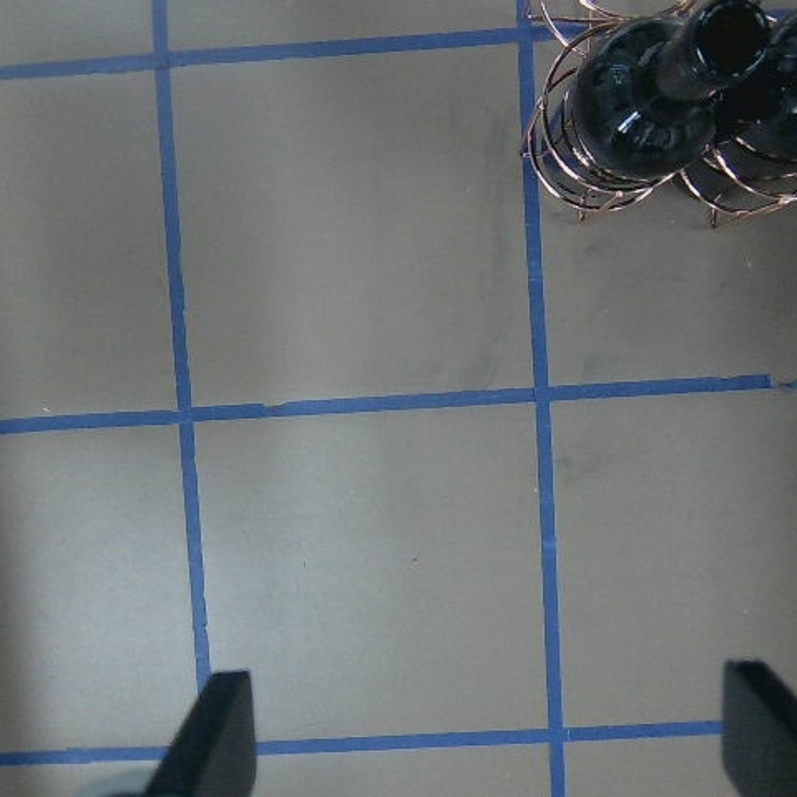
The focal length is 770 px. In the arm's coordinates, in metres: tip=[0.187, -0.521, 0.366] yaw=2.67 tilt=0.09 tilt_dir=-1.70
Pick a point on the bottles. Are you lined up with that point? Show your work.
Bottles: at (640, 100)
Going straight down, the gripper lands at: (462, 479)
Gap right in the image ≈ 0.080 m
Gap up in the image ≈ 0.187 m
Image right, in the arm's axes = (cos(yaw), sin(yaw)) = (cos(2.67), sin(2.67)) = (-0.891, 0.454)
Image up, in the arm's axes = (-sin(yaw), cos(yaw)) = (-0.454, -0.891)
Move = gap right * image right + gap up * image up = 0.080 * (-0.891, 0.454) + 0.187 * (-0.454, -0.891) = (-0.156, -0.130) m
Goal = tip + move = (0.187, -0.521) + (-0.156, -0.130) = (0.031, -0.651) m
Distance to move = sqrt((-0.156)^2 + (-0.130)^2) = 0.203 m
Lined up (within 0.02 m)? 0.203 >= 0.02, so no
